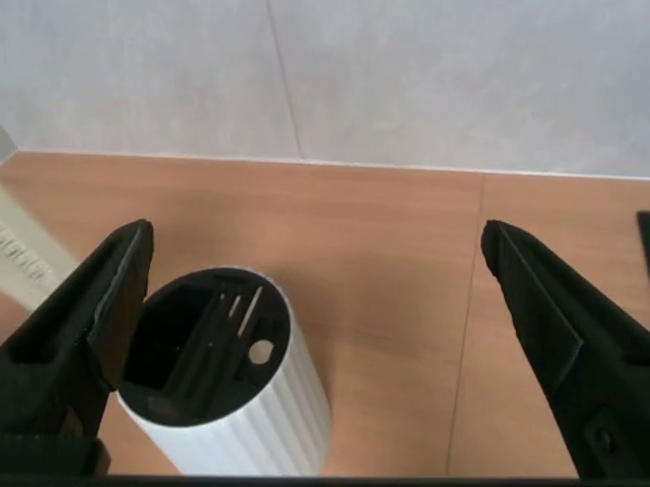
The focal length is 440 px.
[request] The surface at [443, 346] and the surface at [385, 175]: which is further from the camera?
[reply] The surface at [385, 175].
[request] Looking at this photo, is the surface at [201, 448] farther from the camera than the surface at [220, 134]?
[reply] No.
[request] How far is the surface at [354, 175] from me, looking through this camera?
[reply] Approximately 31.2 in.
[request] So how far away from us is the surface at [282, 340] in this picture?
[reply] Approximately 13.5 in.
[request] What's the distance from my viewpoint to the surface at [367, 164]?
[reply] Approximately 30.8 in.
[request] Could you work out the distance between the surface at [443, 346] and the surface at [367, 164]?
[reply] Approximately 14.3 in.
